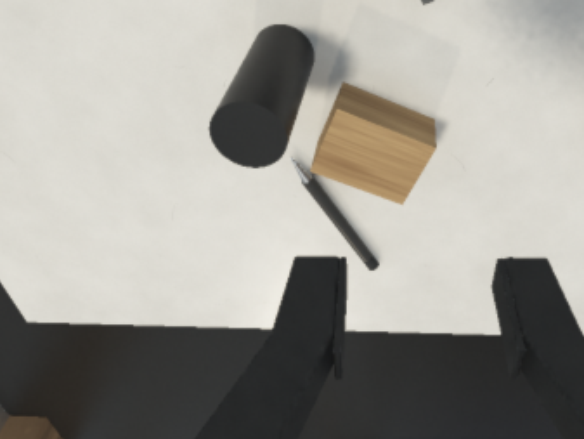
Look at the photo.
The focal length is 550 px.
The pen seen at [337, 217] and the block seen at [375, 144]: distance? Measure in centimeters. No need to be exact.
9 centimeters

How far back is pixel [233, 240] relative to the block seen at [375, 144], as seen by the camera? Measure in centimeters. No need to be exact.
12 centimeters

I'd like the distance from the camera to the pen seen at [337, 217]. Measure in centimeters. No need to be exact.
39 centimeters

Tell me the distance from the viewpoint to the cylinder seen at [264, 98]. Measure in centimeters. No need to be exact.
25 centimeters

